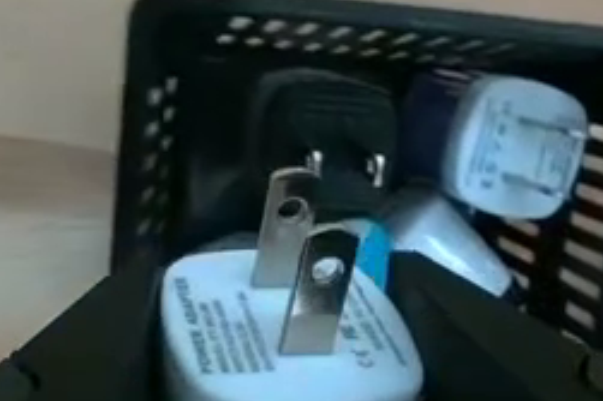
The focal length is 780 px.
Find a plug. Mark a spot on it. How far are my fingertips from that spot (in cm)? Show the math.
Where the fingertips would meet: at (291, 299), depth ~ 10.9 cm
Plug: at (320, 111), depth ~ 16.5 cm
Ahead = object depth - fingertip depth = 16.5 - 10.9 = 5.6 cm
Right of the fingertips ~ 1.2 cm
Down from the fingertips ~ -3.0 cm
Straight-line distance = sqrt(ahead**2 + right**2 + down**2) = sqrt(5.6**2 + 1.2**2 + (-3.0)**2) = 6.5 cm
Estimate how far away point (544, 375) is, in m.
0.07
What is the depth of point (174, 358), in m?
0.09
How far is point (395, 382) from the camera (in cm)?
8.6
